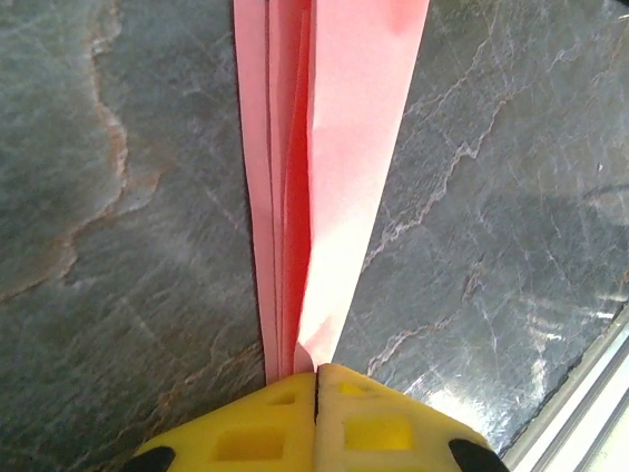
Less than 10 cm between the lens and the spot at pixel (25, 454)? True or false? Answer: true
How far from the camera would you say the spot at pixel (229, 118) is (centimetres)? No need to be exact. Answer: approx. 8 cm
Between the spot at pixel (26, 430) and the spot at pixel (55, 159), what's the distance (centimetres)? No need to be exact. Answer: approx. 4 cm
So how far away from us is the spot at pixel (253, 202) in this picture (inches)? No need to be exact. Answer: approx. 3 in
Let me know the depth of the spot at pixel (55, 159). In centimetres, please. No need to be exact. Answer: approx. 6 cm
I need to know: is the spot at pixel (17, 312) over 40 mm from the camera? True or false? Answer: true
